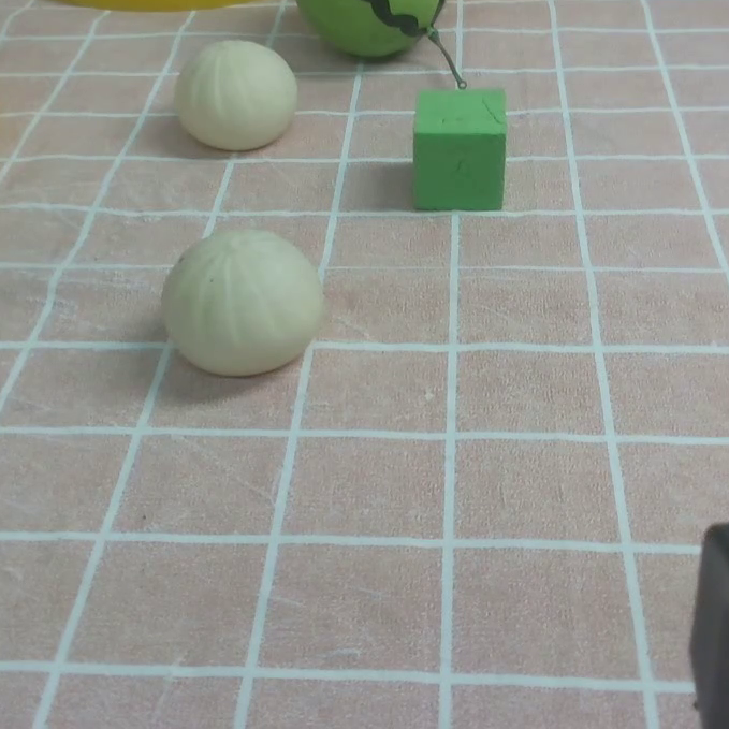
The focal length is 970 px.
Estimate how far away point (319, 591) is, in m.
0.27
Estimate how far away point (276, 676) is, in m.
0.25
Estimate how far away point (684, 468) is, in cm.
29.3
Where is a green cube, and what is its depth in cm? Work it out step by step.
Pixel: (462, 115)
Edge pixels: (460, 90), (460, 209)
Span in pixels = 209 - 90 = 119 px
True span: about 4.8 cm
Distance from the camera = focal length * true span / span in pixels = 970 * 4.8 / 119 = 39.1 cm
